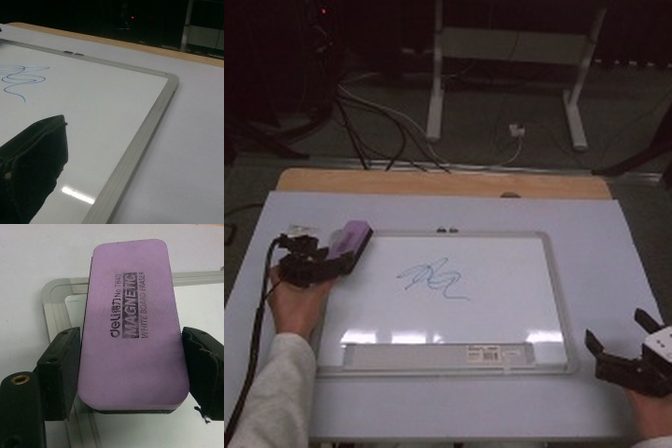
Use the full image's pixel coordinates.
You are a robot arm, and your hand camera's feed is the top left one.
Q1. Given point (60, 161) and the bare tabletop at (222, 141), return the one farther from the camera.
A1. The bare tabletop at (222, 141).

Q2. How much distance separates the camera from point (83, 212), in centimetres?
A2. 16.6 centimetres.

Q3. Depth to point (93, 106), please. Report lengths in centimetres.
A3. 27.9 centimetres.

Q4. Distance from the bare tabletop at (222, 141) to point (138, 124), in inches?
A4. 4.0 inches.

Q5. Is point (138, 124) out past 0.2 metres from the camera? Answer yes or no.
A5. Yes.

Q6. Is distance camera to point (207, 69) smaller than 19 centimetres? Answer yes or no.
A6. No.

